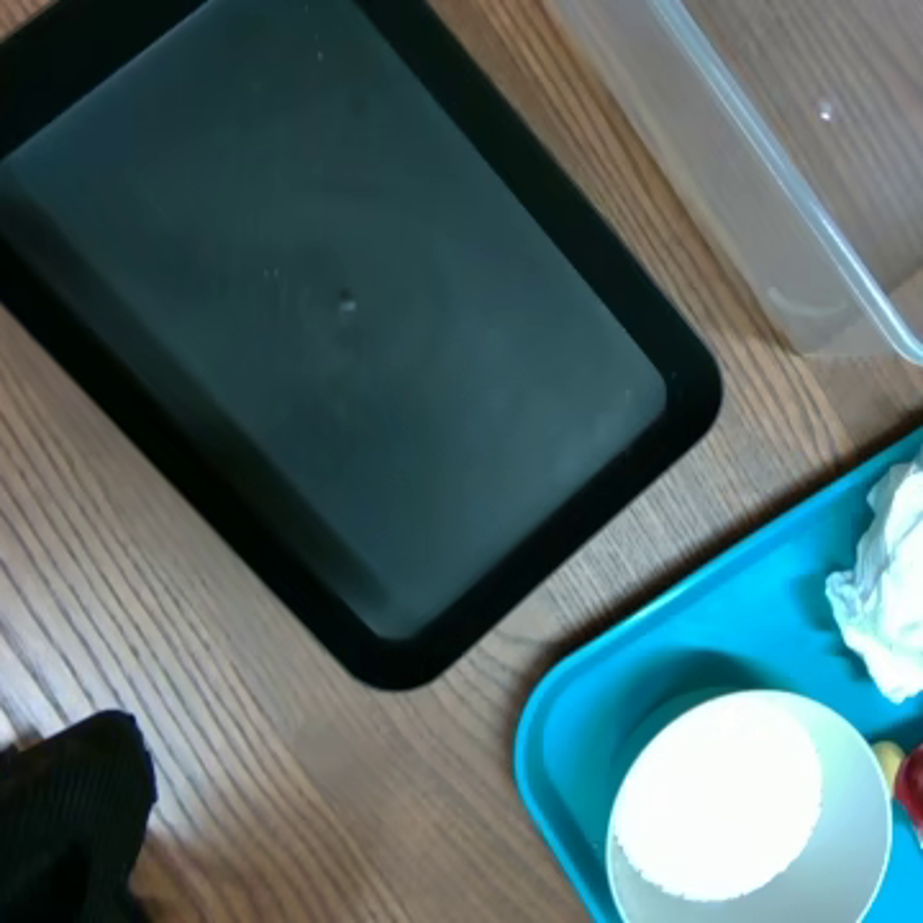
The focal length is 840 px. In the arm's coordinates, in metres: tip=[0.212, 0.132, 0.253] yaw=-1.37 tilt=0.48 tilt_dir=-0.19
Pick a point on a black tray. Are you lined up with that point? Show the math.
Black tray: pixel (278, 229)
Where the gripper would land: (426, 532)
Error right in the picture ~ -0.061 m
Error up in the picture ~ 0.125 m
Picture right, in the arm's axes = (cos(yaw), sin(yaw)) = (cos(-1.37), sin(-1.37)) = (0.199, -0.980)
Picture up, in the arm's axes = (-sin(yaw), cos(yaw)) = (0.980, 0.199)
Move = error right * picture right + error up * picture up = -0.061 * (0.199, -0.980) + 0.125 * (0.980, 0.199) = (0.110, 0.085) m
Target = tip + move = (0.212, 0.132) + (0.110, 0.085) = (0.322, 0.217) m
Distance to move = sqrt(0.110**2 + 0.085**2) = 0.139 m
Lined up (within 0.02 m)? 0.139 >= 0.02, so no
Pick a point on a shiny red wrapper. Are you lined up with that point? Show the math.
Shiny red wrapper: pixel (921, 760)
Where the gripper would land: (426, 532)
Error right in the picture ~ 0.226 m
Error up in the picture ~ -0.106 m
Picture right, in the arm's axes = (cos(yaw), sin(yaw)) = (cos(-1.37), sin(-1.37)) = (0.199, -0.980)
Picture up, in the arm's axes = (-sin(yaw), cos(yaw)) = (0.980, 0.199)
Move = error right * picture right + error up * picture up = 0.226 * (0.199, -0.980) + (-0.106) * (0.980, 0.199) = (-0.059, -0.243) m
Target = tip + move = (0.212, 0.132) + (-0.059, -0.243) = (0.153, -0.111) m
Distance to move = sqrt((-0.059)**2 + (-0.243)**2) = 0.250 m
Lined up (within 0.02 m)? 0.250 >= 0.02, so no
